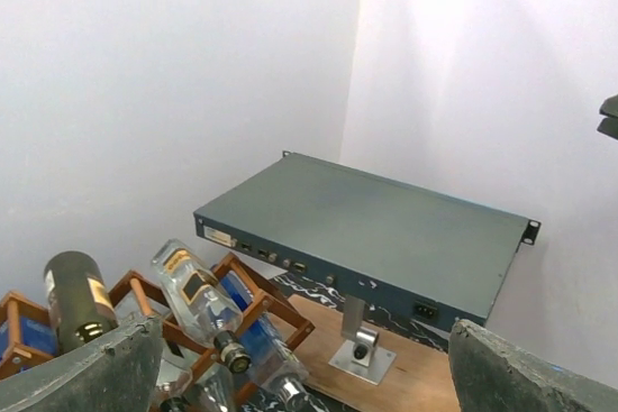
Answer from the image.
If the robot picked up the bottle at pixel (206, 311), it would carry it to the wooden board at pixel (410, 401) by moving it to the right in the frame.
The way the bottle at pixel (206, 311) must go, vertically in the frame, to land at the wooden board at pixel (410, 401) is down.
